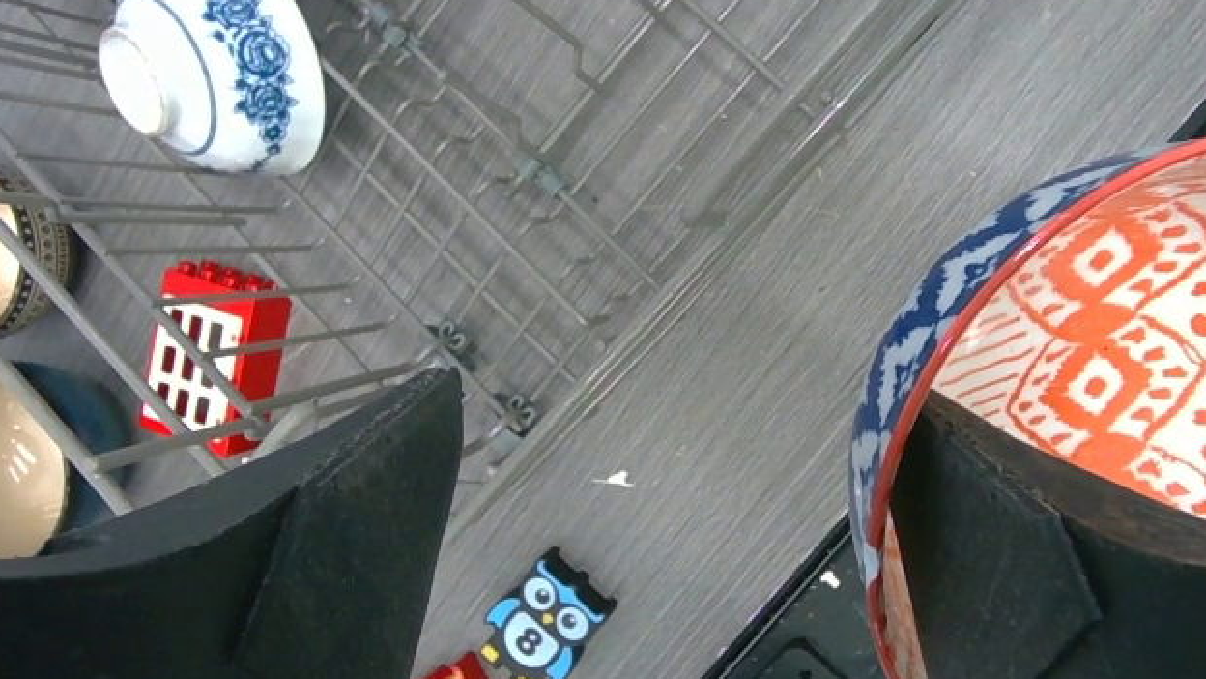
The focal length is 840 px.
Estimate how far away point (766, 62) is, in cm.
41.7
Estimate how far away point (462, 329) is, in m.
0.464
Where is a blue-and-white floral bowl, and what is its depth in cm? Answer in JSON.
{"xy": [213, 74], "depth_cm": 36.4}
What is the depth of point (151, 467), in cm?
52.0
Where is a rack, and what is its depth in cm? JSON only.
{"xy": [617, 0], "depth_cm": 43.4}
